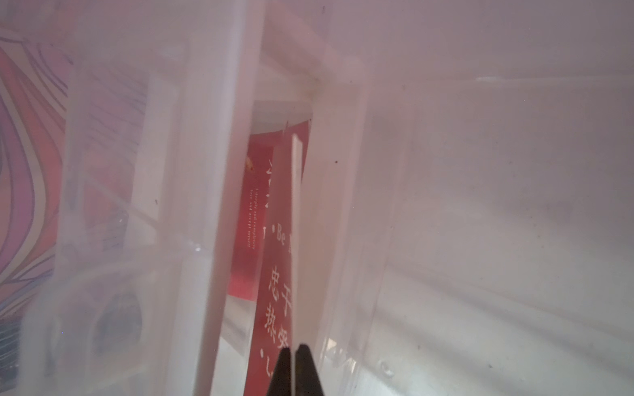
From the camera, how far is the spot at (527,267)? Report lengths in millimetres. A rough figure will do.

144 millimetres

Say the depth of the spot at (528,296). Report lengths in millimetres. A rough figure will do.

143 millimetres

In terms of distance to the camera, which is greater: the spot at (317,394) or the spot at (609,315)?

the spot at (609,315)

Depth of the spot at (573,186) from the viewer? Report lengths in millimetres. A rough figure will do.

136 millimetres

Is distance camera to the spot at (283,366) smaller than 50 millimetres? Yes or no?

no

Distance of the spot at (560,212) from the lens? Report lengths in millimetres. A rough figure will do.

138 millimetres

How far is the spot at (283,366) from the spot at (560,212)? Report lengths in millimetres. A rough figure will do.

144 millimetres

